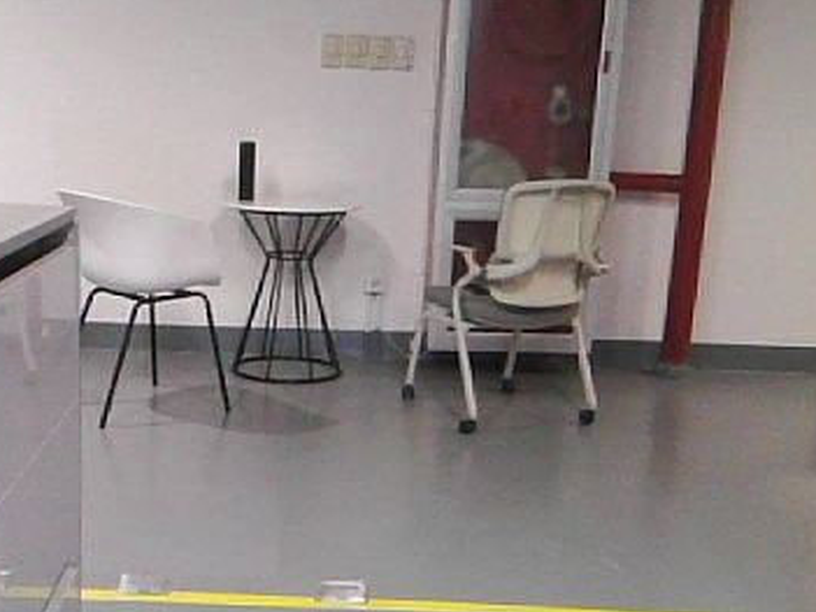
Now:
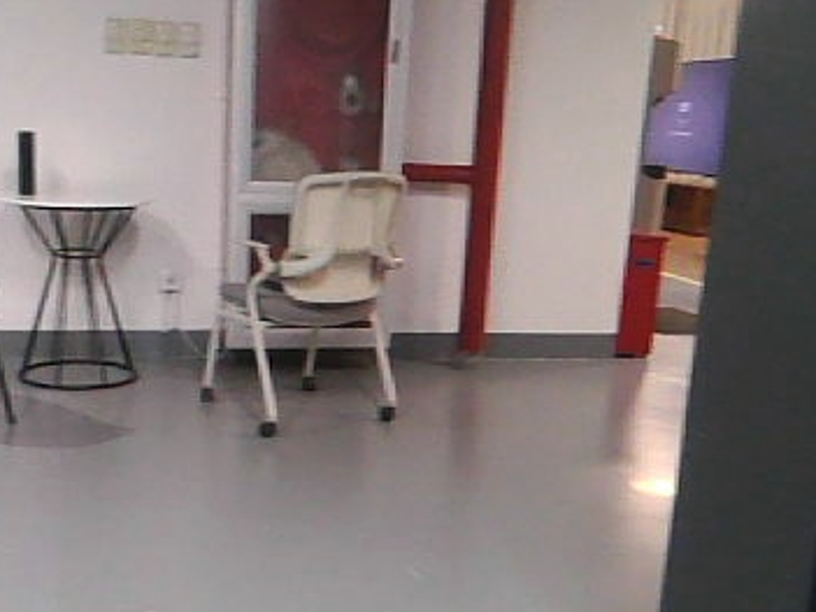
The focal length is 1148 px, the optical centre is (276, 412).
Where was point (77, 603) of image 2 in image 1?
[294, 570]
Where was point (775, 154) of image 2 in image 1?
out of view
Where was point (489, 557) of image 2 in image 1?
[688, 555]
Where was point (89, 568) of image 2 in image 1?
[303, 541]
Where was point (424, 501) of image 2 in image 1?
[623, 500]
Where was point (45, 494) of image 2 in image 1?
[260, 475]
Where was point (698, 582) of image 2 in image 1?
out of view
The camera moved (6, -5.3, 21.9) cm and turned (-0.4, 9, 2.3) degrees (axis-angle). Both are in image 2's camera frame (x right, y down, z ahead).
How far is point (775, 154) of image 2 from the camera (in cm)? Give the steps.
Same point in image 1: out of view, so can't triangulate
Estimated depth ≈ 162.1 cm
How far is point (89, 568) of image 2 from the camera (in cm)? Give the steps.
Same point in image 1: (303, 541)
Lens distortion: small
Corrected for the turn = (303, 541) rotated by (0.4, -9, -2.3) degrees = (127, 536)
Shift in x = 127 − 89 = 38 px
Pixels from centre = 127 − 276 = -149 px
Depth = (focal length × move right − pixels from centre × move ahead) ÷ shift = (1148 × 6 − (-149) × 21.9) ÷ 38 = (6888 − (-3263.1)) ÷ 38 = 10151.1 ÷ 38 = 267.1 cm
